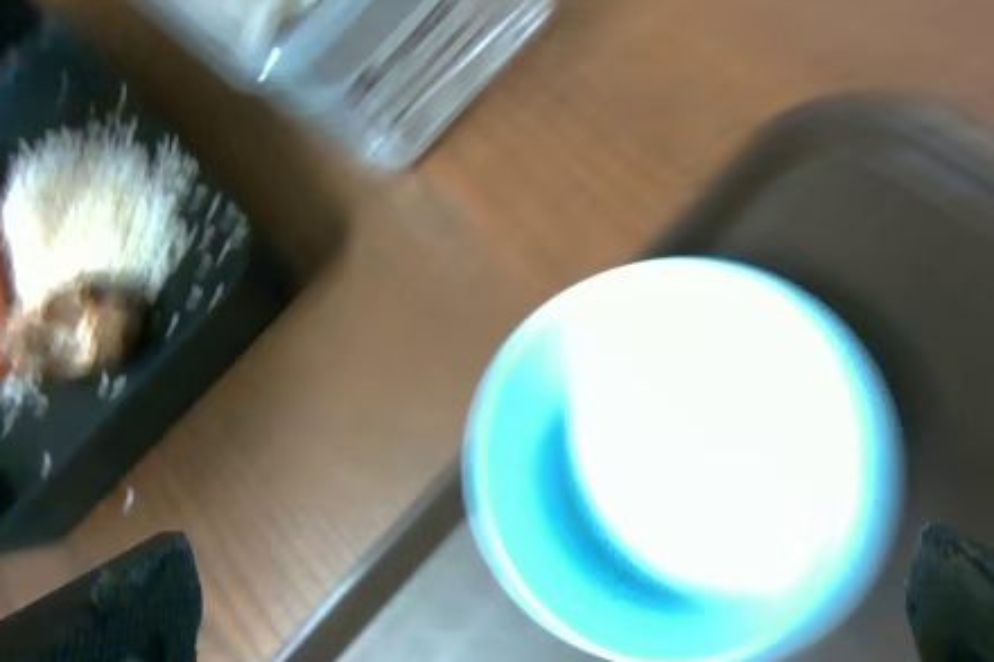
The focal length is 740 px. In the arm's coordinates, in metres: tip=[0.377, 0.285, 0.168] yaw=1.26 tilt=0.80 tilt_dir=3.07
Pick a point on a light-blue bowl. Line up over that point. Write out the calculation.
Light-blue bowl: at (678, 631)
Where the gripper would land: (670, 589)
Gap right in the image ~ 0.004 m
Gap up in the image ~ -0.011 m
Image right, in the arm's axes = (cos(yaw), sin(yaw)) = (cos(1.26), sin(1.26)) = (0.306, 0.952)
Image up, in the arm's axes = (-sin(yaw), cos(yaw)) = (-0.952, 0.306)
Move = gap right * image right + gap up * image up = 0.004 * (0.306, 0.952) + (-0.011) * (-0.952, 0.306) = (0.012, 0.000) m
New position = tip + move = (0.377, 0.285) + (0.012, 0.000) = (0.389, 0.285) m
Distance to move = sqrt(0.012**2 + 0.000**2) = 0.012 m
Already lined up (within 0.02 m)? 0.012 < 0.02, so yes
